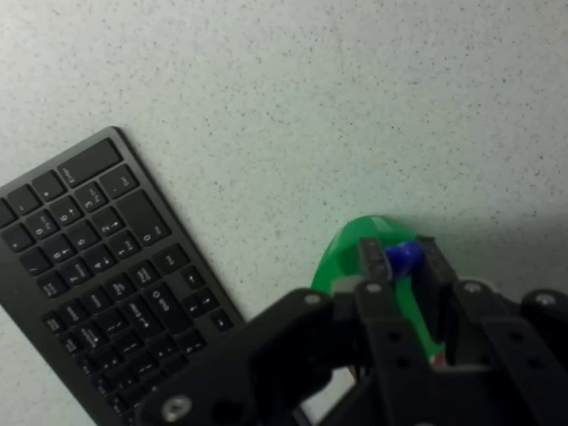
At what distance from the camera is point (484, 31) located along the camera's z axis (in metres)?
0.249

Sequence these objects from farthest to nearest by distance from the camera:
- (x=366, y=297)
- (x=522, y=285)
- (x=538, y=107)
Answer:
(x=522, y=285) → (x=538, y=107) → (x=366, y=297)

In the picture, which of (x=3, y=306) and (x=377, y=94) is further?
(x=3, y=306)

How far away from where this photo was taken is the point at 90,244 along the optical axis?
11.70 inches

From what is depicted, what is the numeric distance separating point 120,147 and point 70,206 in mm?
51

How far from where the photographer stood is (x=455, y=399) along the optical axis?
82 millimetres

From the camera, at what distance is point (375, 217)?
28.0 cm

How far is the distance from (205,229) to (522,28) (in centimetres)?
23.6

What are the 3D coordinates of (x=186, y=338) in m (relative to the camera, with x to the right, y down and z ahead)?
(-0.069, 0.090, 0.314)

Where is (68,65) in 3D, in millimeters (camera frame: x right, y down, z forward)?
(-133, -92, 282)

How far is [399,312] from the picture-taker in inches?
4.39

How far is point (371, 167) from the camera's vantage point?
279 millimetres

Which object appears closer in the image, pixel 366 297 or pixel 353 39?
pixel 366 297

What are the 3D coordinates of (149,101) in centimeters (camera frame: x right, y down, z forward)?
(-8.5, -7.1, 28.3)

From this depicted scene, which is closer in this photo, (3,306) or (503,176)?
(503,176)

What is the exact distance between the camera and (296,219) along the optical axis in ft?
0.969

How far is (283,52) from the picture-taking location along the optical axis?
10.44 inches

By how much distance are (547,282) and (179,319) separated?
258 mm

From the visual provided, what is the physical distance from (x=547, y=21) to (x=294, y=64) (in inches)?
5.92

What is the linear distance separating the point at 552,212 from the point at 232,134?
0.216m

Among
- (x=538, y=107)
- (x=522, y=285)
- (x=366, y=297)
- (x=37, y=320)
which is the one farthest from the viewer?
(x=37, y=320)

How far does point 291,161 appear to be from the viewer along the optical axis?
0.284 meters

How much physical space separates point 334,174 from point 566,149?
14.8cm
